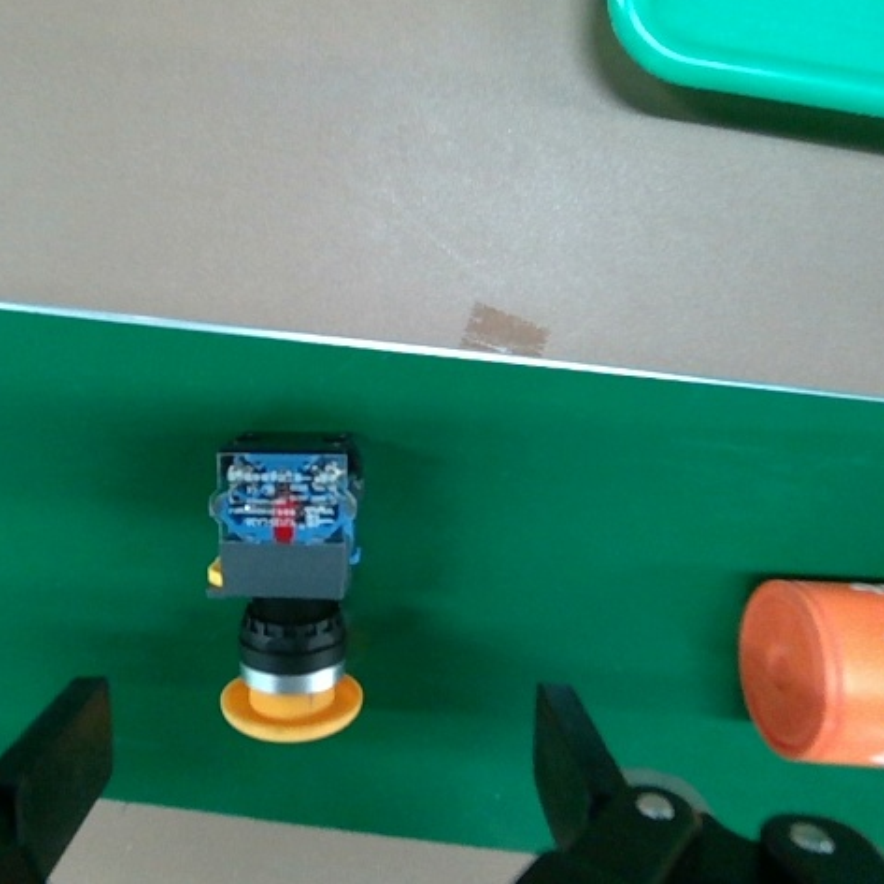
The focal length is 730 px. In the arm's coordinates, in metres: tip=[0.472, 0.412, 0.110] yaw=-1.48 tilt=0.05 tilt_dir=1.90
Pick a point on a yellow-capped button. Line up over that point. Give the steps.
Yellow-capped button: at (285, 595)
Where the gripper would land: (335, 672)
Offset right in the picture ≈ -0.011 m
Offset up in the picture ≈ 0.019 m
Picture right, in the arm's axes = (cos(yaw), sin(yaw)) = (cos(-1.48), sin(-1.48)) = (0.091, -0.996)
Picture up, in the arm's axes = (-sin(yaw), cos(yaw)) = (0.996, 0.091)
Move = offset right × picture right + offset up × picture up = -0.011 × (0.091, -0.996) + 0.019 × (0.996, 0.091) = (0.018, 0.013) m
Target = tip + move = (0.472, 0.412) + (0.018, 0.013) = (0.490, 0.425) m
Length of the move = √(0.018² + 0.013²) = 0.022 m
Lined up already (within 0.02 m)? 0.022 ≥ 0.02, so no
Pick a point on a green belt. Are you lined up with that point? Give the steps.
Green belt: at (615, 531)
Where the gripper would land: (335, 672)
Offset right in the picture ≈ 0.077 m
Offset up in the picture ≈ 0.027 m
Picture right, in the arm's axes = (cos(yaw), sin(yaw)) = (cos(-1.48), sin(-1.48)) = (0.091, -0.996)
Picture up, in the arm's axes = (-sin(yaw), cos(yaw)) = (0.996, 0.091)
Move = offset right × picture right + offset up × picture up = 0.077 × (0.091, -0.996) + 0.027 × (0.996, 0.091) = (0.034, -0.074) m
Target = tip + move = (0.472, 0.412) + (0.034, -0.074) = (0.506, 0.338) m
Length of the move = √(0.034² + (-0.074)²) = 0.081 m
Lined up (within 0.02 m)? 0.081 ≥ 0.02, so no
